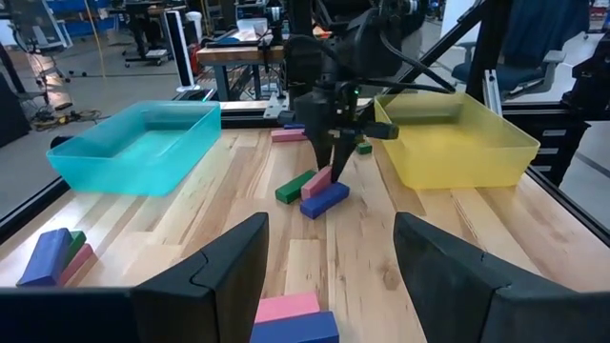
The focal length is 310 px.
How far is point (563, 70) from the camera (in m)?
2.202
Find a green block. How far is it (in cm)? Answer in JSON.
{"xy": [289, 191], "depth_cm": 43.6}
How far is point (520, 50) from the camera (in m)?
2.227
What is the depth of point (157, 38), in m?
5.293
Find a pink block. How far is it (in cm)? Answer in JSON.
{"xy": [287, 306], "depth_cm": 27.9}
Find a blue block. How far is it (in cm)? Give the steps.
Pixel: (48, 260)
Opposite edges: (32, 252), (63, 267)
Apparent span = √((63 − 32)² + (267 − 252)²) = 34 px
True span ≈ 3.4 cm
Depth = focal length × true span ÷ apparent span = 310 × 3.4 ÷ 34 = 31.0 cm
